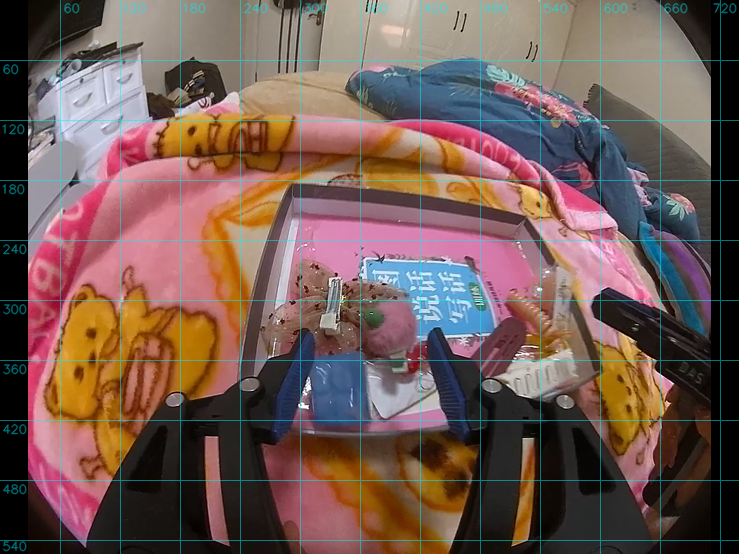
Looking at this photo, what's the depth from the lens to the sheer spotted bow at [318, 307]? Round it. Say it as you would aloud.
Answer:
Eighteen centimetres.
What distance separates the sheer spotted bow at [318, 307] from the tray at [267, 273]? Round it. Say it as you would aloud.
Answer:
Five centimetres.
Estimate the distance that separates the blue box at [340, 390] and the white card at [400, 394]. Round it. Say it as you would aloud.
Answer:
Five centimetres.
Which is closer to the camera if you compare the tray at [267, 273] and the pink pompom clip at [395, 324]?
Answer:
The pink pompom clip.
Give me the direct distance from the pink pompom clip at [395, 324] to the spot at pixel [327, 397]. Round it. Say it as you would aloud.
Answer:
Six centimetres.
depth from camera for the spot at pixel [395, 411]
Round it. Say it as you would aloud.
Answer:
Sixteen centimetres.
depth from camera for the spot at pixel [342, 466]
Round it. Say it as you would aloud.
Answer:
Thirteen centimetres.
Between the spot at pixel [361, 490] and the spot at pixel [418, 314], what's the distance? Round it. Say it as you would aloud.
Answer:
Fifteen centimetres.
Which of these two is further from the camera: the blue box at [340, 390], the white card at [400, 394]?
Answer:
The white card.
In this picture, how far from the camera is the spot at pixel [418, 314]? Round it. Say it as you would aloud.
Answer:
Twenty-two centimetres.
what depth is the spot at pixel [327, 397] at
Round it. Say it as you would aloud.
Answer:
Thirteen centimetres.
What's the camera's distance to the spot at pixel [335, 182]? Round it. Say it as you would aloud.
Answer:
Thirty-four centimetres.
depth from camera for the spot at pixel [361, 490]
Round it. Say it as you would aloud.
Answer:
Twelve centimetres.
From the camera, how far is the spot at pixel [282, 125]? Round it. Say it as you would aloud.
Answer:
Thirty centimetres.
